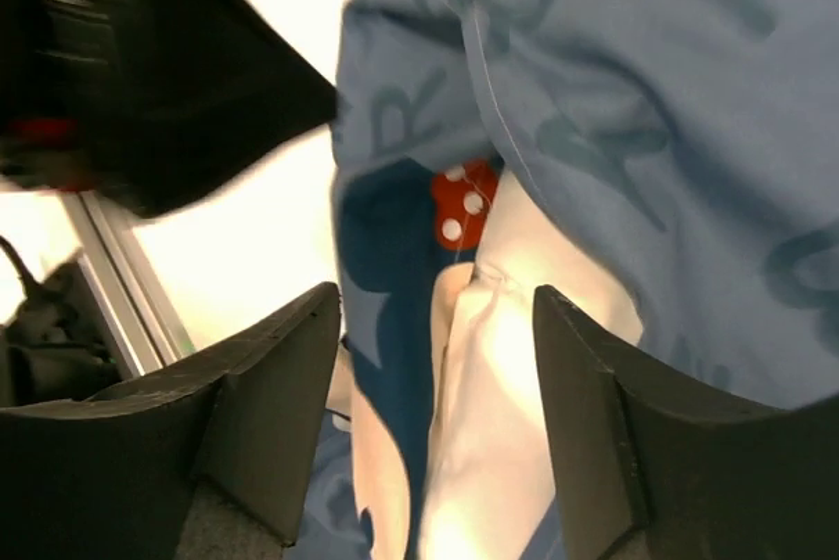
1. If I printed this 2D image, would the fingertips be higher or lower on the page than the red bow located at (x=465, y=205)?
In the 2D image, the fingertips appear lower than the red bow located at (x=465, y=205).
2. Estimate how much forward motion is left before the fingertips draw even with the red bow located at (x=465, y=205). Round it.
Something like 9 cm.
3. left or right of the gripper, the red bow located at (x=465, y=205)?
Pretty sure it's right.
